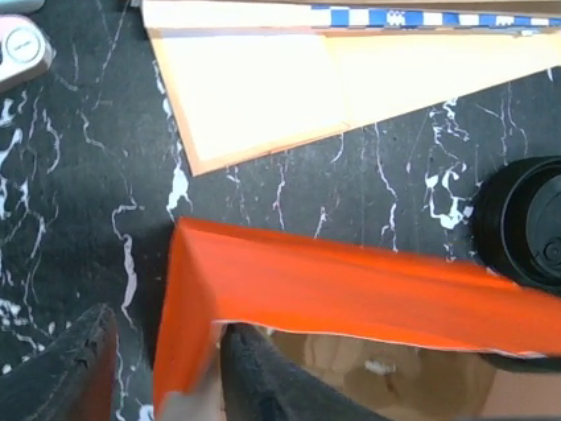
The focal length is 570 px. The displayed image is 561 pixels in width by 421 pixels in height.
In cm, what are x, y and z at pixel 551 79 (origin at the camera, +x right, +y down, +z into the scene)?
(18.1, -8.8, 43.5)

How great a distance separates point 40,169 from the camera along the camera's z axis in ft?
1.171

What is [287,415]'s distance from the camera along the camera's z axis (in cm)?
7.9

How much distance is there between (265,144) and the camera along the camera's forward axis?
15.12 inches

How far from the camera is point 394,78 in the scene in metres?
0.402

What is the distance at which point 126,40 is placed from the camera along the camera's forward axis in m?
0.366

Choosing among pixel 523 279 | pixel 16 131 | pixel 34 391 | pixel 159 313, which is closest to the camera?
pixel 34 391

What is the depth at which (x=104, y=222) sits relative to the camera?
0.369 m

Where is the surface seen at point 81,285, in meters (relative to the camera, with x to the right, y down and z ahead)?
(-0.134, 0.050, 0.367)

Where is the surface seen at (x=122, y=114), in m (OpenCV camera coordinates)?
(-0.104, -0.063, 0.368)

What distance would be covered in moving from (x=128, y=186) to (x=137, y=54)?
0.281ft

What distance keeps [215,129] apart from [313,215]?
0.292ft

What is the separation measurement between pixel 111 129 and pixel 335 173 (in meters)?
0.154

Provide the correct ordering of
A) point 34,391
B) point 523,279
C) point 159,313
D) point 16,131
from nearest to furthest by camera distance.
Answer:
point 34,391 → point 16,131 → point 159,313 → point 523,279

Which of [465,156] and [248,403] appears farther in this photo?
[465,156]

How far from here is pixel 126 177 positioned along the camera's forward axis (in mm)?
370

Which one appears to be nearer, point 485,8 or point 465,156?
point 485,8

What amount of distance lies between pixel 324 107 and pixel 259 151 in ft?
0.167

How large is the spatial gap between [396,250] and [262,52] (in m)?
0.163

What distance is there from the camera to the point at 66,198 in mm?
362

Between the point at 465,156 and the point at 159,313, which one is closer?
the point at 159,313

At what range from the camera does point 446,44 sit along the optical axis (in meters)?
0.408

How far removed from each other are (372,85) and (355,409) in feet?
1.118
